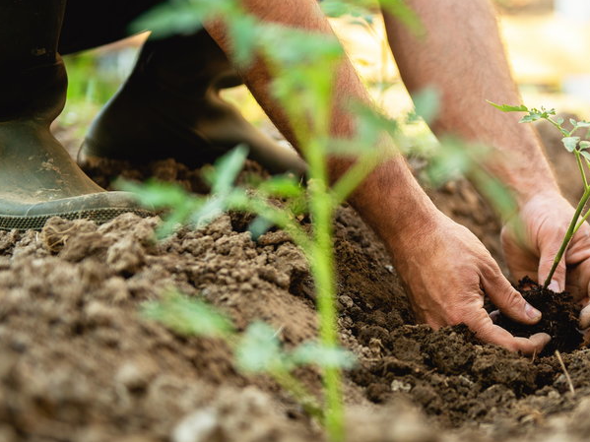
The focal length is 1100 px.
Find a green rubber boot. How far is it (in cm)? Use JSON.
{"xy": [180, 111], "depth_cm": 138.0}
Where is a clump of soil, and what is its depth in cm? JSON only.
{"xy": [551, 318], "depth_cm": 105.8}
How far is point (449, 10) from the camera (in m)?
1.28
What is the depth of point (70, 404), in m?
0.70
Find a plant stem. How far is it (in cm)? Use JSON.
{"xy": [585, 201], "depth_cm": 99.6}
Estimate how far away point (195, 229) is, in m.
0.99
